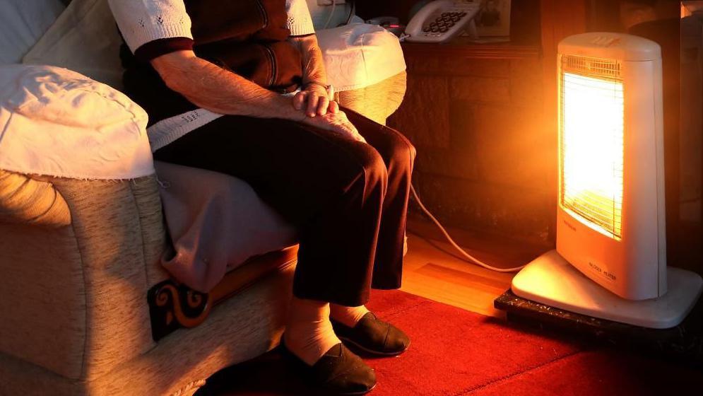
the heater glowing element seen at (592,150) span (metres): 0.36
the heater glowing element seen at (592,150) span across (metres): 0.15
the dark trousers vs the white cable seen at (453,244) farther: white cable
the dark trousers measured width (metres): 0.39
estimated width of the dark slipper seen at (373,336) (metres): 0.09
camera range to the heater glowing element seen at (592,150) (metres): 2.76
